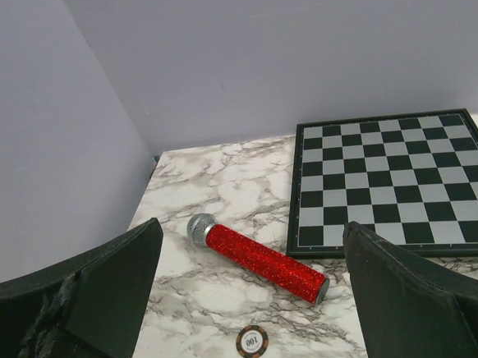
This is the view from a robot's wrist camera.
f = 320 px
| fingers to the red glitter microphone at pixel (280, 268) forward along the tool axis | 10.4 cm |
| the red glitter microphone at pixel (280, 268) side relative to gripper (left/right) | right |
